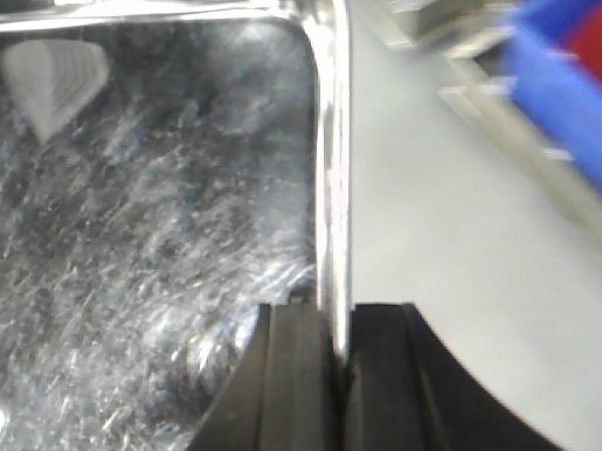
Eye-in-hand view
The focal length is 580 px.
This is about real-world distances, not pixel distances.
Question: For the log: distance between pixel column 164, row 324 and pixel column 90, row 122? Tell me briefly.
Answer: About 7.1 centimeters apart.

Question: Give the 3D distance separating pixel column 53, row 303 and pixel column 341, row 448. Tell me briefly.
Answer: Estimated: 12.1 centimeters.

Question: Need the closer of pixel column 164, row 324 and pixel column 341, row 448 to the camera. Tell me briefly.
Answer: Looks like pixel column 341, row 448.

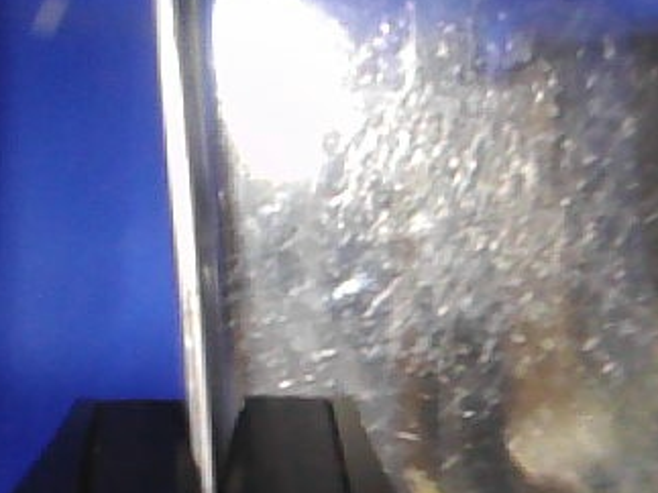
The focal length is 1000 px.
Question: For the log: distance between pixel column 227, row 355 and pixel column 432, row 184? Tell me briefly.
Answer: About 4.7 centimeters apart.

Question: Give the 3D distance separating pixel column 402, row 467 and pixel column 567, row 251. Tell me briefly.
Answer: Estimated: 4.7 centimeters.

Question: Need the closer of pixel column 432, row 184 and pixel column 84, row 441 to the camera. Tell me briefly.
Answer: Looks like pixel column 84, row 441.

